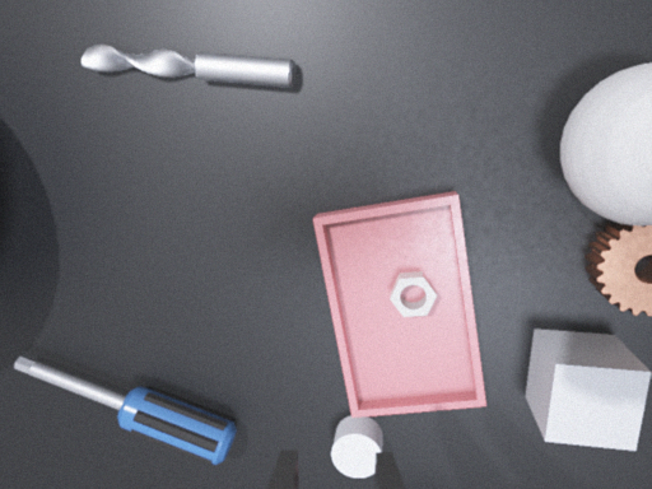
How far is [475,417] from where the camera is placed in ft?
0.88

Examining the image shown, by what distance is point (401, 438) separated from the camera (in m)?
0.28

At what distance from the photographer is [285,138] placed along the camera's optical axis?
247 millimetres

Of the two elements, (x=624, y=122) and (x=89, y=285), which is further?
(x=89, y=285)

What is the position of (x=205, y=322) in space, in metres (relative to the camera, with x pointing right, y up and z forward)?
(-0.066, -0.043, 0.278)

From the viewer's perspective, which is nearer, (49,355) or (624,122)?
(624,122)

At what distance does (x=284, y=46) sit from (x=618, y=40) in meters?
0.15

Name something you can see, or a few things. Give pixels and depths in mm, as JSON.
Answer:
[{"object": "nut", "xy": [415, 306], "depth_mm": 249}, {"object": "tray", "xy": [373, 325], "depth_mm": 260}, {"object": "gear", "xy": [619, 264], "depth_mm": 222}, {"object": "cap", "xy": [357, 446], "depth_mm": 262}, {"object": "ball", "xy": [613, 148], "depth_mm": 177}, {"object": "screwdriver", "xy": [152, 415], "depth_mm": 271}]

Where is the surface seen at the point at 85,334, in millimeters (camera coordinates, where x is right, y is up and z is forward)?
(-138, -52, 291)

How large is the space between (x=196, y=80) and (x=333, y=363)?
0.16m

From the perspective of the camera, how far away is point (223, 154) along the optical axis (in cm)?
25.4

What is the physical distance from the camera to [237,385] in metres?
0.28

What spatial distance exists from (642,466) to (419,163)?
0.639ft

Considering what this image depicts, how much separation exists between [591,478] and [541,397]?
0.07 metres

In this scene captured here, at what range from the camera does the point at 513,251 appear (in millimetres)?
244

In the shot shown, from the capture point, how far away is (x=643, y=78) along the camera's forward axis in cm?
17.7

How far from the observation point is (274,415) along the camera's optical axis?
28.6 cm

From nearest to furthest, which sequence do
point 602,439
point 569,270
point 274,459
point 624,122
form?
1. point 624,122
2. point 602,439
3. point 569,270
4. point 274,459
